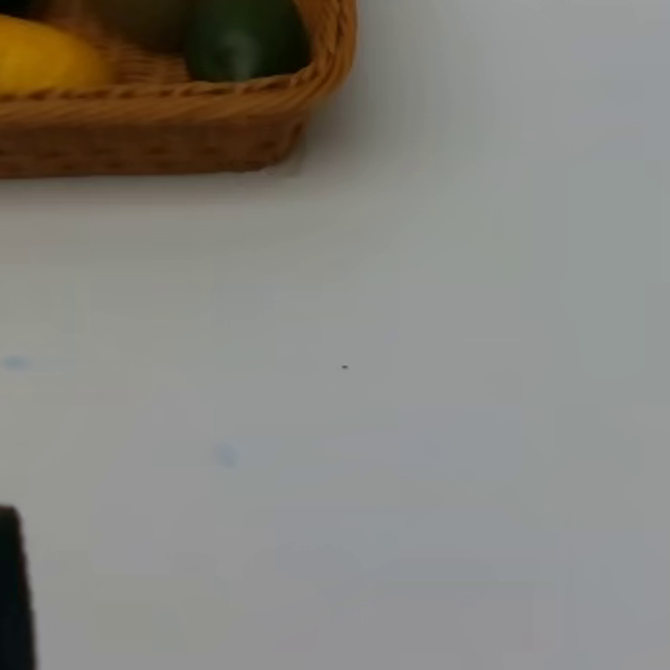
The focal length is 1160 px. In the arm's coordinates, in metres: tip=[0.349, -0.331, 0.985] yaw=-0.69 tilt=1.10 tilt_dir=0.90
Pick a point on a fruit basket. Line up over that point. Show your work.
Fruit basket: pixel (74, 137)
Going straight down, the gripper lands: below the image
Error right in the image ~ -0.147 m
Error up in the image ~ 0.300 m
Image right, in the arm's axes = (cos(yaw), sin(yaw)) = (cos(-0.69), sin(-0.69)) = (0.771, -0.637)
Image up, in the arm's axes = (-sin(yaw), cos(yaw)) = (0.637, 0.771)
Move = error right * image right + error up * image up = -0.147 * (0.771, -0.637) + 0.300 * (0.637, 0.771) = (0.078, 0.325) m
New position = tip + move = (0.349, -0.331) + (0.078, 0.325) = (0.427, -0.006) m
Length of the move = sqrt(0.078**2 + 0.325**2) = 0.334 m
Already lined up (within 0.02 m)? 0.334 >= 0.02, so no
